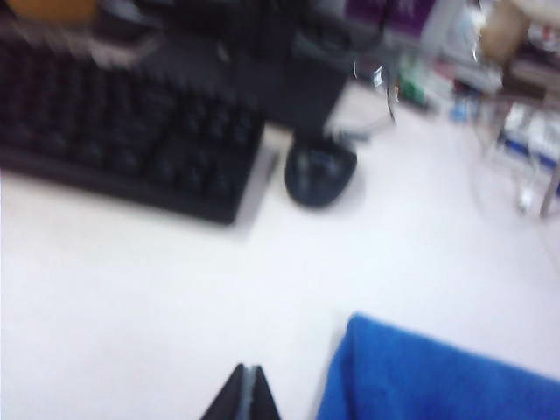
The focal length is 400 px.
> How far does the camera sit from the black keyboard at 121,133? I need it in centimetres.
29.0
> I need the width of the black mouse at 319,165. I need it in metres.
0.055
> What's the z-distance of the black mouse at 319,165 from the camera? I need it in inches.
12.9
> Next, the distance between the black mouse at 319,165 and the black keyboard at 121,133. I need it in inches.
6.0
